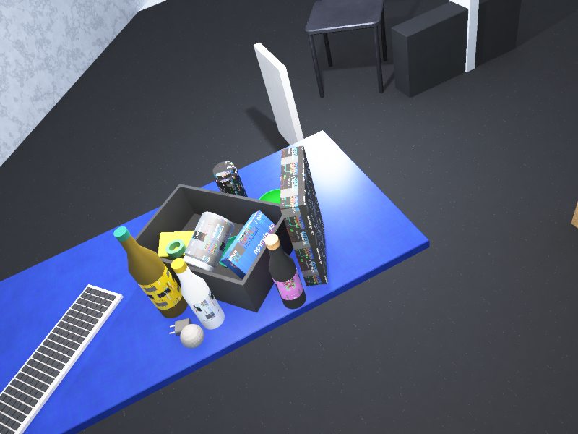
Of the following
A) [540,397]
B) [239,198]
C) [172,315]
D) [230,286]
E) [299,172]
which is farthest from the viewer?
[540,397]

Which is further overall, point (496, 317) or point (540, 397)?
point (496, 317)

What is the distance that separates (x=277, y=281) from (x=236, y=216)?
0.353 metres

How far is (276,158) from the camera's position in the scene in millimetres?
1563

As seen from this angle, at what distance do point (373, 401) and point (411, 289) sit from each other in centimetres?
49.0

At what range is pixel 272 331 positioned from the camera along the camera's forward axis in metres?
1.935

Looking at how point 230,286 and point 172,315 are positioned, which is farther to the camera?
point 172,315

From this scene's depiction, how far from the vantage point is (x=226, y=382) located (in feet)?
5.993

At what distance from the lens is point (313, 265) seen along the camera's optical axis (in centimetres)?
111.6

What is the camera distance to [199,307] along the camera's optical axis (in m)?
1.086

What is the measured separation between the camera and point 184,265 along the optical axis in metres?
1.013

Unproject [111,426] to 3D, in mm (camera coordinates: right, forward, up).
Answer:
(-687, 1808, -811)

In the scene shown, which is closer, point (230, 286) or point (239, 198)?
point (230, 286)

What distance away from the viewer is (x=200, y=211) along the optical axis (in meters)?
1.434

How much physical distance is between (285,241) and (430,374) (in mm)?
844

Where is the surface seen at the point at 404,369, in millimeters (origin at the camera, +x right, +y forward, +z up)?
(423, 1702, -557)

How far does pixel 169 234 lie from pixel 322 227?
1.390 feet

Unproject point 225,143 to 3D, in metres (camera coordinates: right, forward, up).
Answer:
(-0.402, 2.931, 0.461)

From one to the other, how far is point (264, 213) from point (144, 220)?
451 mm

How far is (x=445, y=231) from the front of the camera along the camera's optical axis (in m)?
2.087

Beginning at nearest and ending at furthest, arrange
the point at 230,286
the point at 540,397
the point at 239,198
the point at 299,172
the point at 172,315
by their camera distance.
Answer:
the point at 299,172 < the point at 230,286 < the point at 172,315 < the point at 239,198 < the point at 540,397

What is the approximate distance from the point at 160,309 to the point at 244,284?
258 millimetres

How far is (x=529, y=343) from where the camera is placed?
1.667 metres
